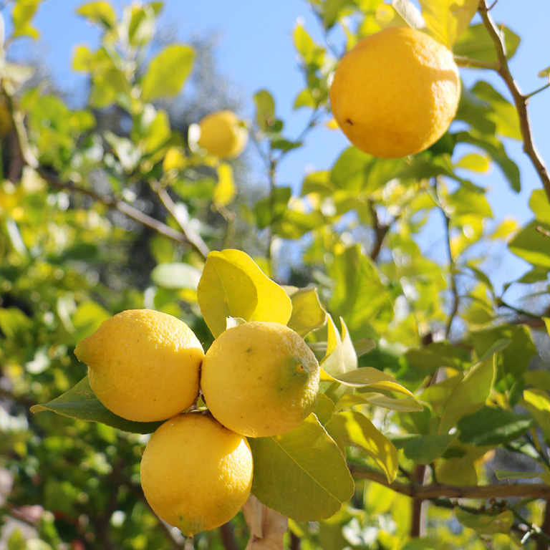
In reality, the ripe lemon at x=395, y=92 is 0.071 m wide.
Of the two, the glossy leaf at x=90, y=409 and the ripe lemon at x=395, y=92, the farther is the ripe lemon.
